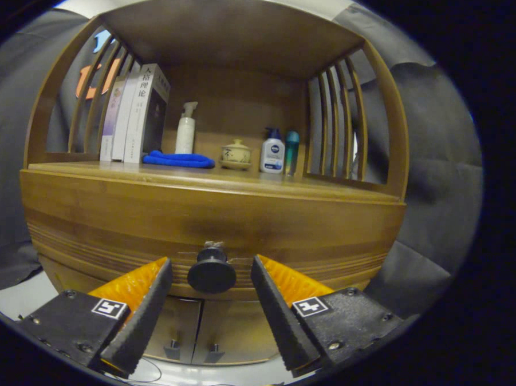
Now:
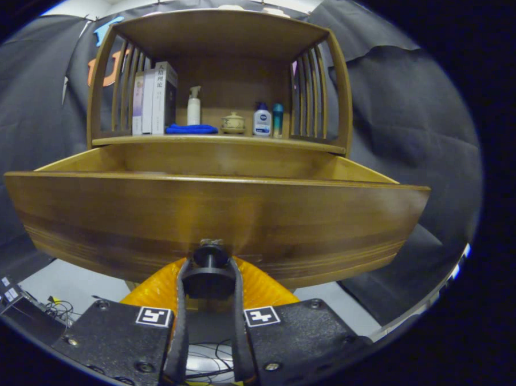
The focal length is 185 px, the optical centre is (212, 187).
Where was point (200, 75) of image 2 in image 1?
[199, 90]
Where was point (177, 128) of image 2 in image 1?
[160, 158]
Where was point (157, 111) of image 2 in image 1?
[133, 130]
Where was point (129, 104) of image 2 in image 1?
[101, 118]
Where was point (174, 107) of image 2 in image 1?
[161, 129]
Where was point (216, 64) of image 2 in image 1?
[219, 77]
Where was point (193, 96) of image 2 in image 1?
[187, 115]
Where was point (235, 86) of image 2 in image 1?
[241, 106]
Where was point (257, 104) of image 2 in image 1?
[267, 132]
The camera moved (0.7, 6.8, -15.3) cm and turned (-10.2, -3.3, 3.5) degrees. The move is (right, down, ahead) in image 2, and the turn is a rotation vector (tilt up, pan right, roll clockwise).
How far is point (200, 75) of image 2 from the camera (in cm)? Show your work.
Same point in image 1: (199, 90)
Lens distortion: too large to triangulate
Depth ≈ 55.8 cm
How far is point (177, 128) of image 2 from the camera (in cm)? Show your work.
Same point in image 1: (160, 158)
Lens distortion: too large to triangulate
Depth ≈ 50.0 cm
